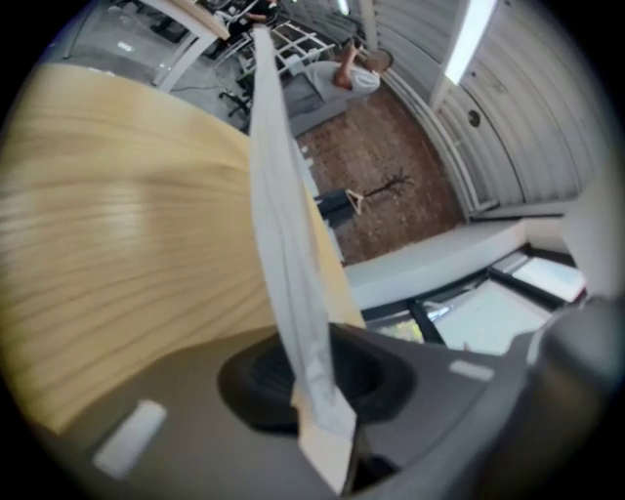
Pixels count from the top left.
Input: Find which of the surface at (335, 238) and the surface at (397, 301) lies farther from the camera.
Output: surface at (335, 238)
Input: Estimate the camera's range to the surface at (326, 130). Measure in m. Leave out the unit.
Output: 2.29
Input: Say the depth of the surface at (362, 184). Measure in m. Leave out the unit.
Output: 2.28
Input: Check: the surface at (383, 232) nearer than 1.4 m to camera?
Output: No
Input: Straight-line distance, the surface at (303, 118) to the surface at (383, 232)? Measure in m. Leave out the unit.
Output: 2.39
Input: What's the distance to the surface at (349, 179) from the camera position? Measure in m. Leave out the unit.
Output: 2.34
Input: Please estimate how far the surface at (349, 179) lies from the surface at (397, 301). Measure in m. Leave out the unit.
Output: 2.03
